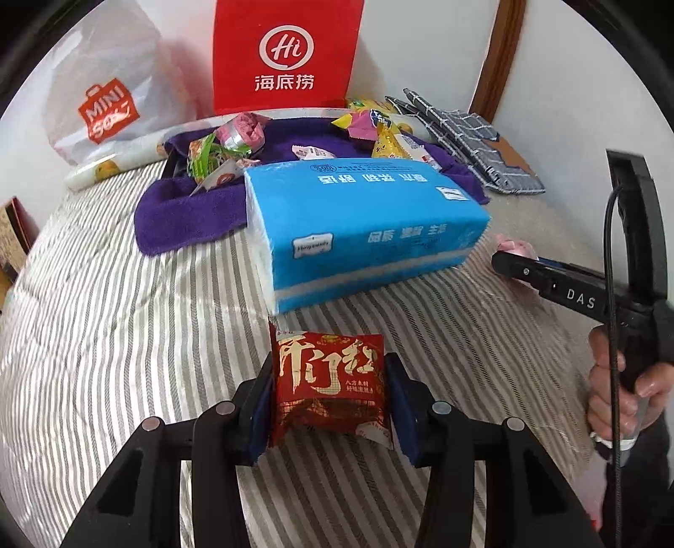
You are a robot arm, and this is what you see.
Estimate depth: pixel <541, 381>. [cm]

13.6 cm

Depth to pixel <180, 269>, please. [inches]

6.4 in

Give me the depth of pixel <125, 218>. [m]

0.194 m

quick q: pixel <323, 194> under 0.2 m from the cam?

yes

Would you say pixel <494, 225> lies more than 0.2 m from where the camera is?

yes

